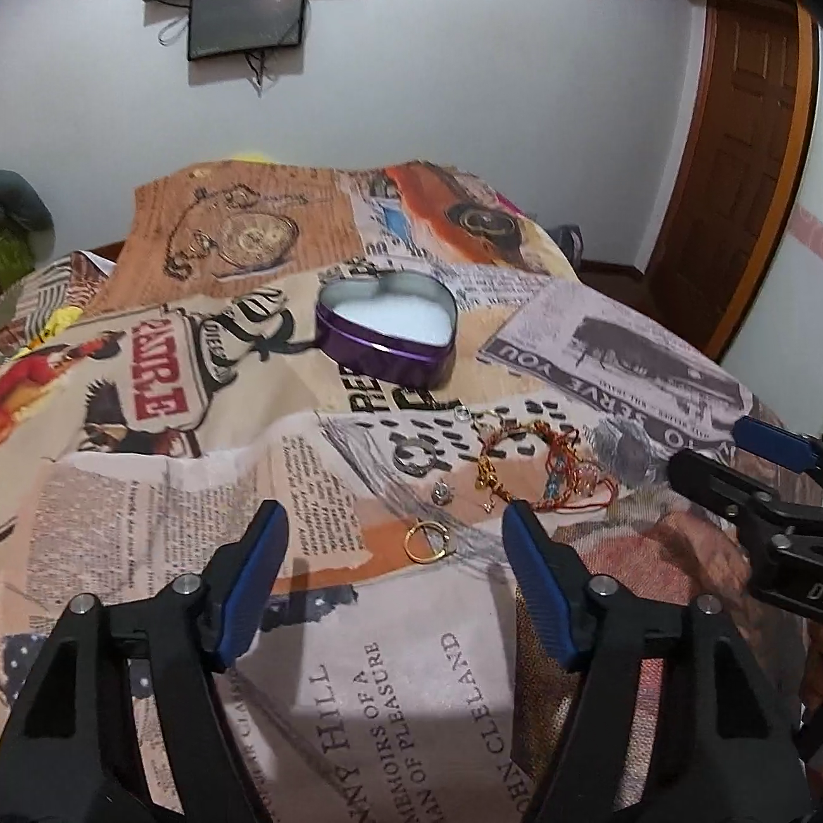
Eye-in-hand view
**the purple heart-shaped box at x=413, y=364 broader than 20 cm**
Nope

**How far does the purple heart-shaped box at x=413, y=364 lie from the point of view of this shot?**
It's 23.6 cm away.

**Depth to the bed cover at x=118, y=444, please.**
It's roughly 18.7 cm from the lens.

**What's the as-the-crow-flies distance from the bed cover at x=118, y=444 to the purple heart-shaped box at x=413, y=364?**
They're about 18.8 cm apart.

